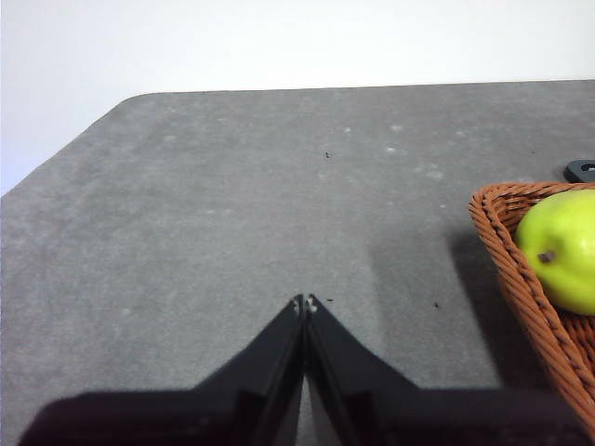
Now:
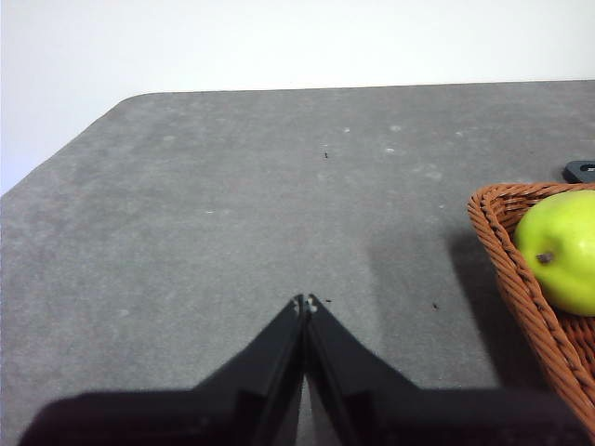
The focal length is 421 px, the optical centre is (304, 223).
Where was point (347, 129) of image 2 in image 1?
[347, 129]
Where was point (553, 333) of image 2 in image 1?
[555, 331]
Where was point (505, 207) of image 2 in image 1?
[506, 207]
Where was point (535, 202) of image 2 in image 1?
[536, 201]
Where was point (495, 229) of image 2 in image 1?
[497, 229]
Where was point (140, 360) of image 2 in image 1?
[142, 359]
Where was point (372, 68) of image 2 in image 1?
[372, 68]
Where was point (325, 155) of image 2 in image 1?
[326, 155]
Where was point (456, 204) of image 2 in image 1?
[457, 204]
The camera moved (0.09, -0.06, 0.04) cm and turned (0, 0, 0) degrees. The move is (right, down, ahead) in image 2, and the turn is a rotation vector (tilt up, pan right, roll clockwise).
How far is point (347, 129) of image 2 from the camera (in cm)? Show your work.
Same point in image 1: (347, 129)
Lens distortion: small
Without the rotation = (347, 129) rotated by (0, 0, 0) degrees = (347, 129)
Disparity in x = 347 − 347 = 0 px, too small to triangulate
Estimated depth ≈ 57.1 cm
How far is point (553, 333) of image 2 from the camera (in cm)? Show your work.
Same point in image 1: (555, 331)
Lens distortion: small
Without the rotation = (555, 331) rotated by (0, 0, 0) degrees = (555, 331)
Disparity in x = 555 − 553 = 2 px, too small to triangulate
Estimated depth ≈ 18.8 cm
